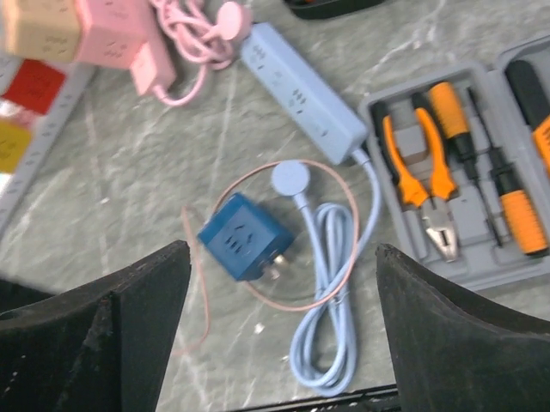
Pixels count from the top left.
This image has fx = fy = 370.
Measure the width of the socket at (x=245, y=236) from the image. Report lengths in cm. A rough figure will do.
7 cm.

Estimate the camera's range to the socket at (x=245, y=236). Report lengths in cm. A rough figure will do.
33 cm.

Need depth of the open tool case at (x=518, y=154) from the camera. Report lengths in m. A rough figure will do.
0.32 m.

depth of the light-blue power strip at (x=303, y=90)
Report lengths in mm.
357 mm.

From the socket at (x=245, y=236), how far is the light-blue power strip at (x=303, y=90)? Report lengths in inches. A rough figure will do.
6 in.

